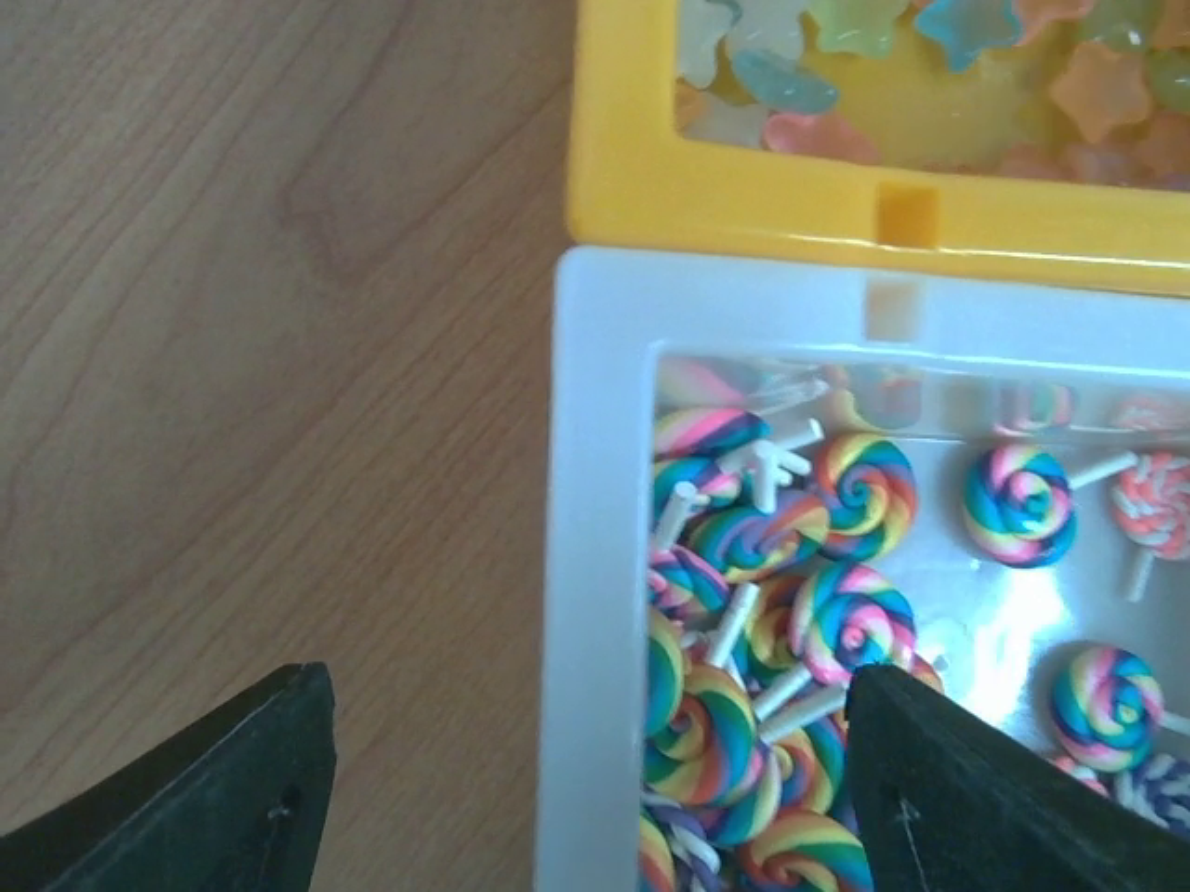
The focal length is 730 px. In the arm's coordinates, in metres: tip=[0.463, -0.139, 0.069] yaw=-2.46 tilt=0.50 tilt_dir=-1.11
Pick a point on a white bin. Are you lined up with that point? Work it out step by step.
White bin: pixel (599, 560)
Where the gripper would land: (593, 711)
Offset right in the image ~ -0.002 m
Offset up in the image ~ 0.023 m
Image right, in the arm's axes = (cos(yaw), sin(yaw)) = (cos(-2.46), sin(-2.46)) = (-0.777, -0.630)
Image up, in the arm's axes = (-sin(yaw), cos(yaw)) = (0.630, -0.777)
Move = offset right * image right + offset up * image up = -0.002 * (-0.777, -0.630) + 0.023 * (0.630, -0.777) = (0.016, -0.017) m
Goal = tip + move = (0.463, -0.139) + (0.016, -0.017) = (0.479, -0.156) m
Distance to move = sqrt(0.016**2 + (-0.017)**2) = 0.023 m
Lined up (within 0.02 m)? 0.023 >= 0.02, so no
